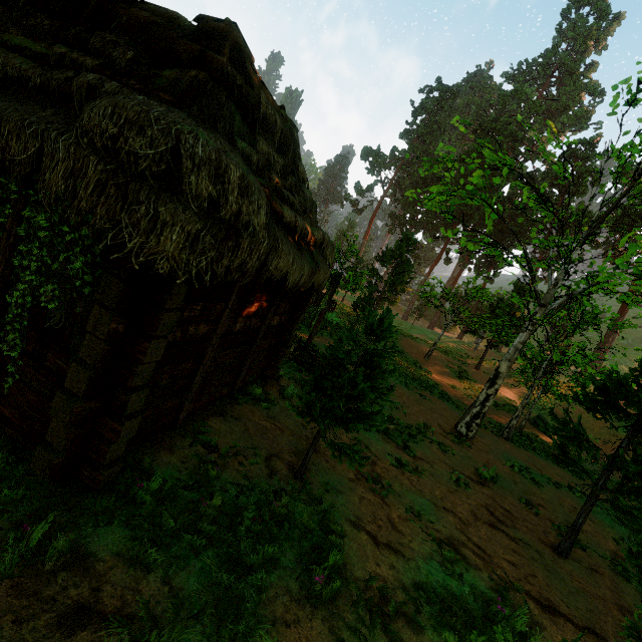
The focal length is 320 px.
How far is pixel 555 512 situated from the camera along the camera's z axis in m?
10.3

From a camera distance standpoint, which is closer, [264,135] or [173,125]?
[173,125]

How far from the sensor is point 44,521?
3268 mm

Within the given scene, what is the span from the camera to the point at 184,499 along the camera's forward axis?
15.4 feet

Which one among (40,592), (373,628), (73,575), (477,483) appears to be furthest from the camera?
(477,483)

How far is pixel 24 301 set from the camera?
4105mm

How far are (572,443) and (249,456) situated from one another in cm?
878

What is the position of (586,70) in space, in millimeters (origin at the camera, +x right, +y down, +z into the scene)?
(44557, -42030, 53906)

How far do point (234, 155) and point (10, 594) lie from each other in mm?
4862

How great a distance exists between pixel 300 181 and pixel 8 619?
27.3ft

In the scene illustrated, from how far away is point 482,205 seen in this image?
41.8 metres

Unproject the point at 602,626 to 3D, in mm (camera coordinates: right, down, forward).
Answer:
(5537, 6010, 6316)

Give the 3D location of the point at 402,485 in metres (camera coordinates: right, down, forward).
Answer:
(2.09, 4.19, 8.20)

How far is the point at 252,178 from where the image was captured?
4059mm

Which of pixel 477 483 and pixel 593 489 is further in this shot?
pixel 477 483

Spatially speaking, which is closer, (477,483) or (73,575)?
(73,575)

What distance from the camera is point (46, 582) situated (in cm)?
312

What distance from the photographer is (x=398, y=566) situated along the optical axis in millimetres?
5430

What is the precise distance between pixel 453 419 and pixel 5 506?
581 inches

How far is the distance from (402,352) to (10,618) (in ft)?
76.2

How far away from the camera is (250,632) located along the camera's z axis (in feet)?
11.4

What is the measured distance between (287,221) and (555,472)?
15.5 metres

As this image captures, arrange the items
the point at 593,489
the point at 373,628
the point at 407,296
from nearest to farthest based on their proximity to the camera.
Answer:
the point at 373,628 < the point at 593,489 < the point at 407,296
